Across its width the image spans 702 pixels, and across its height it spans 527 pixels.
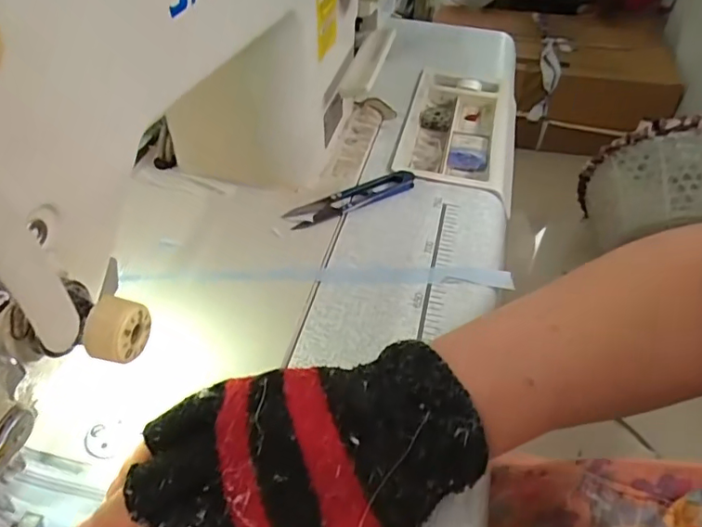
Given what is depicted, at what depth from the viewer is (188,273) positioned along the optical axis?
0.353m

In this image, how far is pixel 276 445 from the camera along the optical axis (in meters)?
0.211

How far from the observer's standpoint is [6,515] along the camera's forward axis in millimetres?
236

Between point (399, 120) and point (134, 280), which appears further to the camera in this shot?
point (399, 120)

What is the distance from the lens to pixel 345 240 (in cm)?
38.0

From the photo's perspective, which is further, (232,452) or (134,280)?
(134,280)

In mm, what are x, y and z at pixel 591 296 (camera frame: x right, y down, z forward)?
(128, 18, 291)

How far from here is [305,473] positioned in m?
0.208

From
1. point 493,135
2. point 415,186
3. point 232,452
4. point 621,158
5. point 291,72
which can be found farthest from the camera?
point 621,158

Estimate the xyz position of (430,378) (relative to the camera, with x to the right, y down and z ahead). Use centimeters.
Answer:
(3.5, 5.0, 24.0)

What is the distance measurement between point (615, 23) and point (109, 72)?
6.029 feet

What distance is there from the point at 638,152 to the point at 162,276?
1.154 metres

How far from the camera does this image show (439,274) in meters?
0.362

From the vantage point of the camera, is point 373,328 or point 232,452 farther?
point 373,328

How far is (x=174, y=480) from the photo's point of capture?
0.694 feet

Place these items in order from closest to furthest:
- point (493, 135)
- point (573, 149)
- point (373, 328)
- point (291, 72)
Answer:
point (373, 328)
point (291, 72)
point (493, 135)
point (573, 149)

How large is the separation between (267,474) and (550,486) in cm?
29.3

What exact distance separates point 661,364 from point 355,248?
0.636 ft

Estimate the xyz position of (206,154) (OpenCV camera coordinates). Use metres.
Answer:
(-0.109, -0.083, 0.414)

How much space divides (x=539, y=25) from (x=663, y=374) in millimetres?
1734

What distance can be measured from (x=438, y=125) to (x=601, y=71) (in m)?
1.230

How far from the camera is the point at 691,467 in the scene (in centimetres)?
42.5

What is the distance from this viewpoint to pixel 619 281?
29.7 centimetres
